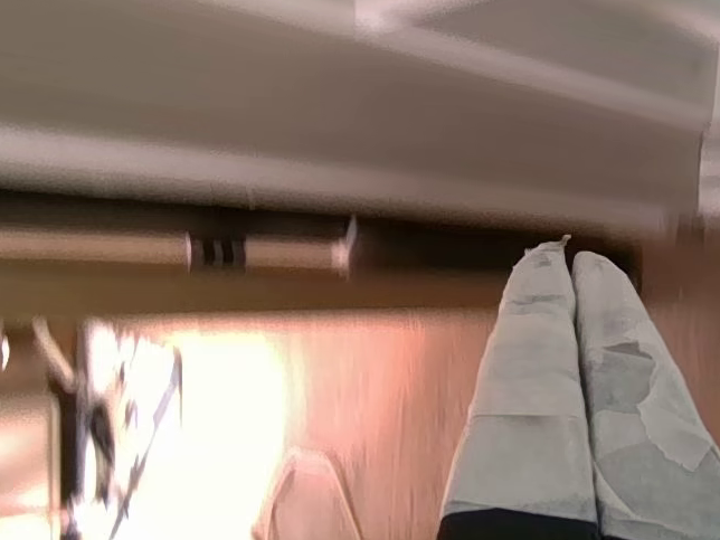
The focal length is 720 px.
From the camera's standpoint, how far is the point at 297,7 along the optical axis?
0.555 meters

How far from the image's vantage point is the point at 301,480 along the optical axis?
1891 millimetres

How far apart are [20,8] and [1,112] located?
0.206 feet

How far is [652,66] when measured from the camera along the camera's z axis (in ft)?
2.368

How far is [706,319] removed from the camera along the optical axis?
33.85 inches

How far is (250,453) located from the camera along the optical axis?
7.177ft

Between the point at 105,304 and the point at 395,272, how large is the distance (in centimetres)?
27.6

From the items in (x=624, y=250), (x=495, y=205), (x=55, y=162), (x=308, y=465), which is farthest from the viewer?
(x=308, y=465)

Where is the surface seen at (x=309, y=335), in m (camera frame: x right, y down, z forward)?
(-0.113, 0.161, 1.807)

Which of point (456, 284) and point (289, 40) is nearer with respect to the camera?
point (289, 40)

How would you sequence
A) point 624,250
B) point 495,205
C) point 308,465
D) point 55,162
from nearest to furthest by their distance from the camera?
point 55,162, point 495,205, point 624,250, point 308,465

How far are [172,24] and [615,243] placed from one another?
2.198 ft

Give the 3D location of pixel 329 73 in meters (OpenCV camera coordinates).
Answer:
(-0.020, -0.151, 0.578)

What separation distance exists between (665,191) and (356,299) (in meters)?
0.370

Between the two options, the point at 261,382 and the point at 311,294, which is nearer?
the point at 311,294

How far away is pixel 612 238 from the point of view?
974 mm

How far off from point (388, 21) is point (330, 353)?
3.973 feet

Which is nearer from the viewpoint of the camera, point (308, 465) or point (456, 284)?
point (456, 284)

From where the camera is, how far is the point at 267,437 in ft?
6.777

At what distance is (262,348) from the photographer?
2.060 metres

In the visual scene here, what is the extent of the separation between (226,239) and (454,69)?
0.870 ft

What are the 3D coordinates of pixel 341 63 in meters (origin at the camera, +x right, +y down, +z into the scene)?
(-0.011, -0.160, 0.582)

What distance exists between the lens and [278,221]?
0.754 meters
